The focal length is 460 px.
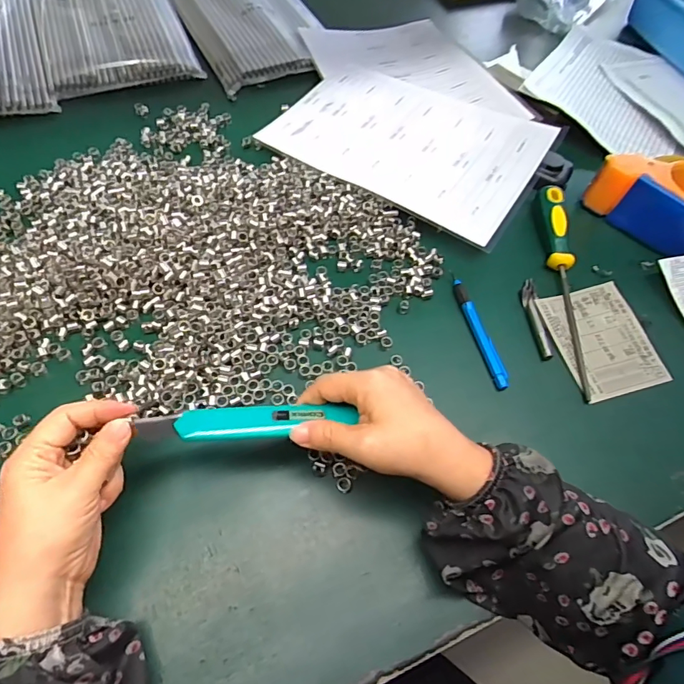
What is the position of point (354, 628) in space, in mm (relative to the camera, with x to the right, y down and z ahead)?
(8, 193, 310)

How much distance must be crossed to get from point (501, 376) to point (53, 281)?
40.4 centimetres

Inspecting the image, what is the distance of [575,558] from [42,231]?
1.745 feet

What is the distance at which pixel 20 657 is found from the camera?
23.2 cm

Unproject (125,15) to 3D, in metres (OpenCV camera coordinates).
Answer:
(-0.306, -0.462, 0.651)

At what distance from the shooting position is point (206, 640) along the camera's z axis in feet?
0.990

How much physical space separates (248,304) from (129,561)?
222 millimetres

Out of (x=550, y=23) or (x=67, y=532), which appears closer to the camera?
(x=67, y=532)

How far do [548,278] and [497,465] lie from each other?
0.267 metres

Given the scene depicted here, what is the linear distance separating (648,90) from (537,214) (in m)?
0.385

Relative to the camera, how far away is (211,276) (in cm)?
42.8

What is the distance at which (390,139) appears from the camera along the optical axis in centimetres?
54.9

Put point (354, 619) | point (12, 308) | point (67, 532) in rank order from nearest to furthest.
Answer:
point (67, 532) < point (354, 619) < point (12, 308)

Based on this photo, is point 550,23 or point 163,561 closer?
point 163,561

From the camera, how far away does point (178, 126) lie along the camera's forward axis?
1.819 ft

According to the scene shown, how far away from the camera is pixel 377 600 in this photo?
1.050ft

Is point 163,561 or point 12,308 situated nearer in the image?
point 163,561

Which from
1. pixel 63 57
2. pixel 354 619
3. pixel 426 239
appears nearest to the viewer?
pixel 354 619

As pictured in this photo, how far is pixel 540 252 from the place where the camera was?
1.619 ft

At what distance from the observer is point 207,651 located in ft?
0.980

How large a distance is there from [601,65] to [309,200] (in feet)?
1.891

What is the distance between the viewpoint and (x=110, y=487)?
0.975 feet

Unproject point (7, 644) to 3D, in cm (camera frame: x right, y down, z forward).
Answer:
(-16.8, 15.2, 23.0)
